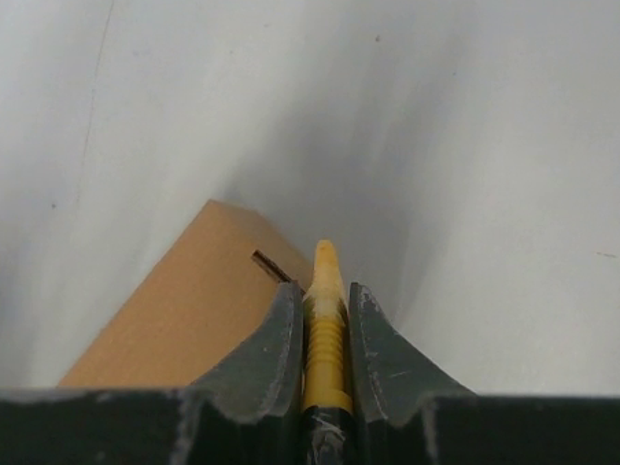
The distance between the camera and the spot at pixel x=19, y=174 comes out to 0.31 meters.
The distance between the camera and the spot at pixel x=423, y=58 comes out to 0.26 meters.
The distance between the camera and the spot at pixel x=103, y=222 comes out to 0.29 meters.
